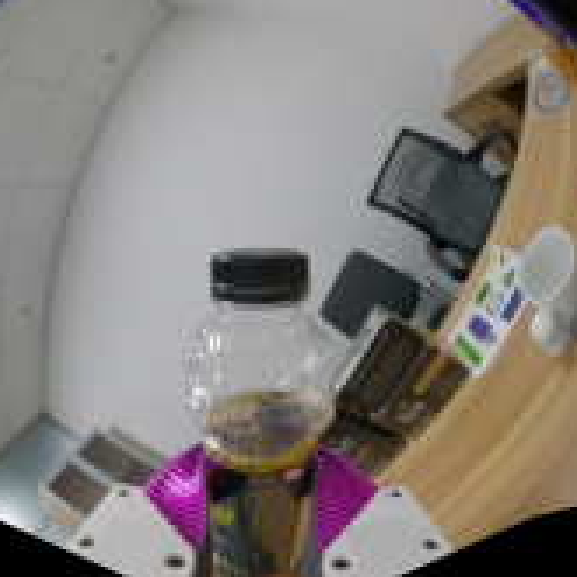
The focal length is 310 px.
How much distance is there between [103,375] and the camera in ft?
6.207

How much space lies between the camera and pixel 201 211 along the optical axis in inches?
63.54

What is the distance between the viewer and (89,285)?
1.760 meters

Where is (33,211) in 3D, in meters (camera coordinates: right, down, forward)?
(-1.544, -0.548, 1.337)

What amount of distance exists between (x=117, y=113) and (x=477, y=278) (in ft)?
6.953

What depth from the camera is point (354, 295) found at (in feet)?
4.560

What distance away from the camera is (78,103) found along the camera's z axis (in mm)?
1240

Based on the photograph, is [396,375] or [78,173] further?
[78,173]

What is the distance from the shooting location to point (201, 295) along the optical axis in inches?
67.30

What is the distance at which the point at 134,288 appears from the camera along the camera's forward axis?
1734mm

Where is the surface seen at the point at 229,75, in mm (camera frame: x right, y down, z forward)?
(-309, -1275, 1436)

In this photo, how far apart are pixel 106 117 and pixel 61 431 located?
2710 mm

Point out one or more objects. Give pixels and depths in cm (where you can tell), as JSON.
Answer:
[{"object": "cup", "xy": [547, 274]}, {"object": "counter", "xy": [519, 393], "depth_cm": 26.7}, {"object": "capped bottle", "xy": [257, 393]}]

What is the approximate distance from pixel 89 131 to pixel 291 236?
1.535 metres

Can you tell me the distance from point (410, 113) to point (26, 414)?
144.10 inches

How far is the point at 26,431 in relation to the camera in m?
1.731

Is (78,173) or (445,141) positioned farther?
(78,173)

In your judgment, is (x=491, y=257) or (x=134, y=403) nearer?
(x=491, y=257)
